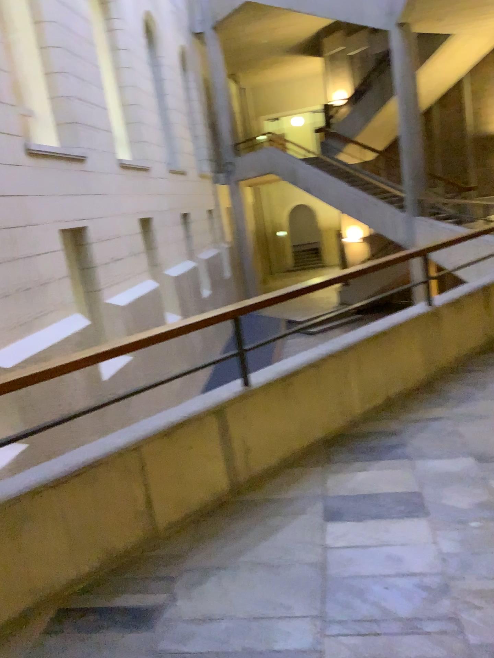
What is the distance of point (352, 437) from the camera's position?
10.6ft

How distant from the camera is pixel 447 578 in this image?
77.8 inches

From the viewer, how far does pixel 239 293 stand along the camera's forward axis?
10.5ft

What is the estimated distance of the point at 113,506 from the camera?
240cm

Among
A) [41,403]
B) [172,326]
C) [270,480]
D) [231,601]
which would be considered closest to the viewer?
[231,601]

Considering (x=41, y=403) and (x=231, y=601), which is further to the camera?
(x=41, y=403)

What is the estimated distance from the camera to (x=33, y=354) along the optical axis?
2252 mm

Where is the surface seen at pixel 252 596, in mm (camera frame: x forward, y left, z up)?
(2041, -24, -1026)

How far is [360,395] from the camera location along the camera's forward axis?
353 cm

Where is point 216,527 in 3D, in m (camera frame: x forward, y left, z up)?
(2.51, 0.14, -0.94)

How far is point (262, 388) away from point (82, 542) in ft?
3.86

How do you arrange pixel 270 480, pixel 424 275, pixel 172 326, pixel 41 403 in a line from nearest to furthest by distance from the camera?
pixel 41 403 → pixel 172 326 → pixel 270 480 → pixel 424 275

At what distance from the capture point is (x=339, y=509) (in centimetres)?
251

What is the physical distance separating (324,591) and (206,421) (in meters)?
1.00

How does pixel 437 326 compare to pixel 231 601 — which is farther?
pixel 437 326

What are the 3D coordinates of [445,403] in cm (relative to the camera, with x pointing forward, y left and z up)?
(348, -127, -52)

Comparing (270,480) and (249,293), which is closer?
(270,480)

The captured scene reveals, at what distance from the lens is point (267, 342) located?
338 cm

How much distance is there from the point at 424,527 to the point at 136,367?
142 cm

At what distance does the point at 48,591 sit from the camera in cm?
220

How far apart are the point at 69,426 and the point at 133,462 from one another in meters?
0.33

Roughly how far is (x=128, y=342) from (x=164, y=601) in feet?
3.48

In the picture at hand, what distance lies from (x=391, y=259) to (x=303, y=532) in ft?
6.83
